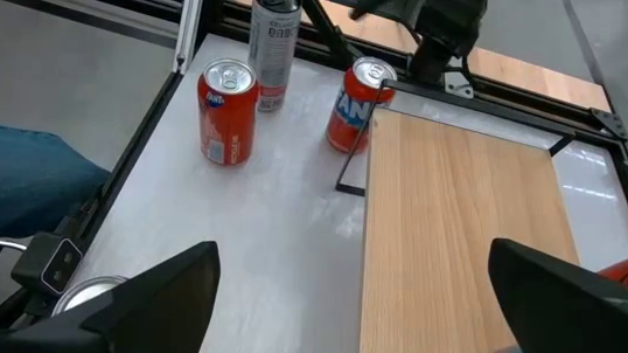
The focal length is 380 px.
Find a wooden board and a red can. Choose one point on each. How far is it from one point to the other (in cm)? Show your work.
Wooden board: pixel (463, 187), depth ≈ 34.9 cm
Red can: pixel (228, 88), depth ≈ 38.2 cm
Difference across the image ≈ 24.6 cm
Depth difference = 38.2 − 34.9 = 3.3 cm
Distance = √(difference across the image² + depth difference²) = √(24.6² + 3.3²) = 24.8 cm
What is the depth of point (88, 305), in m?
0.067
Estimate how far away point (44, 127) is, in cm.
140.8
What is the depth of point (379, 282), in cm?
28.2
